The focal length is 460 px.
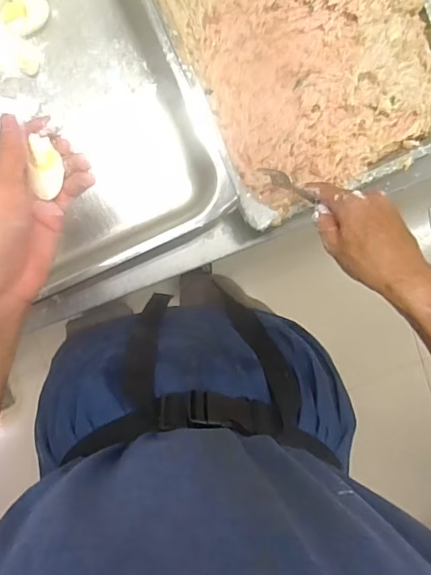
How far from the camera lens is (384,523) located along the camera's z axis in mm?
308

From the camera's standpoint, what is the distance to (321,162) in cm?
59.6

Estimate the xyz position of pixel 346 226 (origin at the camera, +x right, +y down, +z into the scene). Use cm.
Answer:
(12.8, -6.4, 47.0)

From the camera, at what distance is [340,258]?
1.588 feet

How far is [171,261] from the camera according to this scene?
0.633 m

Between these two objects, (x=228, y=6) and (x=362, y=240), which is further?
(x=228, y=6)

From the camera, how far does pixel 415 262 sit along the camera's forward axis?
452 millimetres

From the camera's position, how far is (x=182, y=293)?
4.823 ft

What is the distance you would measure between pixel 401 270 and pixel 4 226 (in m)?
0.347

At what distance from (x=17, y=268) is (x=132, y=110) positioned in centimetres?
33.0

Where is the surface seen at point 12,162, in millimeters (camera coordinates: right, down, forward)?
(-150, -93, 317)

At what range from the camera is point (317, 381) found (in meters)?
0.505

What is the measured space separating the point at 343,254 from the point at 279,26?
12.64 inches

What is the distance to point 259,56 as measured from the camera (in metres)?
0.584

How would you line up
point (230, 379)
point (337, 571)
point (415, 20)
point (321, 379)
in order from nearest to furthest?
point (337, 571)
point (230, 379)
point (321, 379)
point (415, 20)

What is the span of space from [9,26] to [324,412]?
56.8 cm

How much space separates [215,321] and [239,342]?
74 mm

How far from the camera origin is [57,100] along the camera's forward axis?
0.537 m

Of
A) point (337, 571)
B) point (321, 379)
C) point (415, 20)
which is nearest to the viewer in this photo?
point (337, 571)

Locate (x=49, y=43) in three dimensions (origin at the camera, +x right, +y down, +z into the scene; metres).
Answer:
(-0.208, -0.306, 0.533)

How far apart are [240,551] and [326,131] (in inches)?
19.97

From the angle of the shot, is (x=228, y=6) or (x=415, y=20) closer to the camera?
(x=228, y=6)
